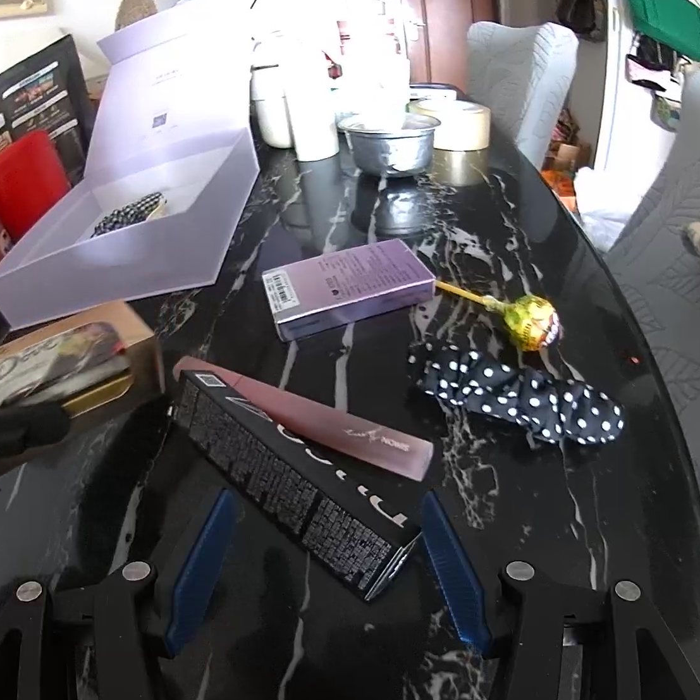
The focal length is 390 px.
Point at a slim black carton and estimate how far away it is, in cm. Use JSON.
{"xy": [362, 539], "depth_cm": 11.7}
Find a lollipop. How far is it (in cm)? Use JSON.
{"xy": [531, 319], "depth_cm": 16.4}
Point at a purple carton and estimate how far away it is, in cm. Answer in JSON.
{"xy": [327, 290], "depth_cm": 20.4}
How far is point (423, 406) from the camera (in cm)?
17.1
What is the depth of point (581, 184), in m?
1.32
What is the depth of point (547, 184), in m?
0.31
